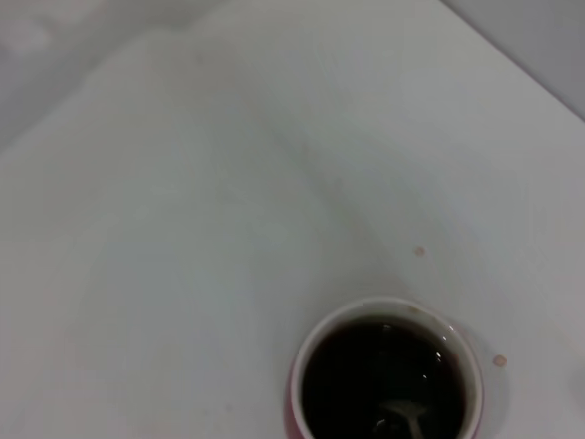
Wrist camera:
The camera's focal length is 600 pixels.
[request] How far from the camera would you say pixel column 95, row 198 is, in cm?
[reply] around 39.6 cm
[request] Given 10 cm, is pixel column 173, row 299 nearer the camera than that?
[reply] no
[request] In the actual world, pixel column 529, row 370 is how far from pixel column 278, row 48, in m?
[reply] around 0.275 m
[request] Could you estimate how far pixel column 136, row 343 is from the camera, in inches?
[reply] around 13.8 in
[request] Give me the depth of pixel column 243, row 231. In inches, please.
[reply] around 15.0 in
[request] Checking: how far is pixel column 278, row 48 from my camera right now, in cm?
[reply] around 44.6 cm
